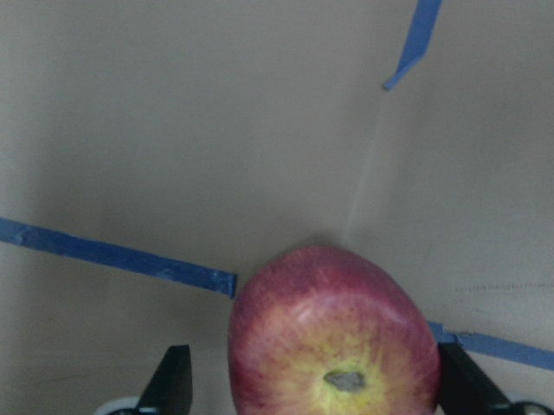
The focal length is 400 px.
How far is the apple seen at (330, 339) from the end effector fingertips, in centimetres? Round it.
3 cm.
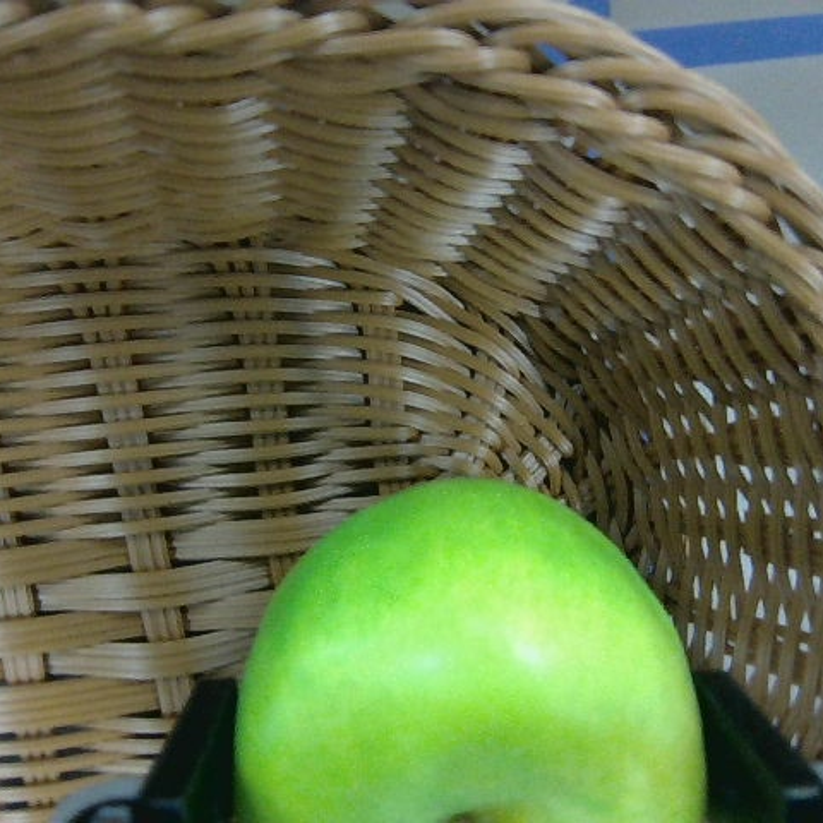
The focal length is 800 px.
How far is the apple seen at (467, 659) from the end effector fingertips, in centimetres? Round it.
5 cm.
